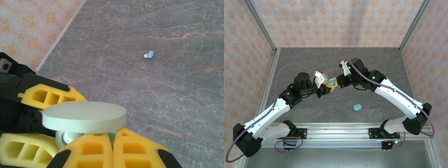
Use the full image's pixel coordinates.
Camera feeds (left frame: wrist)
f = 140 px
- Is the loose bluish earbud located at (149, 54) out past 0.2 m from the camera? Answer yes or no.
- yes
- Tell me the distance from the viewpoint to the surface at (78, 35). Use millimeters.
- 550 mm
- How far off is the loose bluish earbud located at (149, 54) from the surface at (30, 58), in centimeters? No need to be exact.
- 55 cm
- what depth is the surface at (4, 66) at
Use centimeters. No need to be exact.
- 13 cm
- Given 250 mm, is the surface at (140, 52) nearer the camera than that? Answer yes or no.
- no
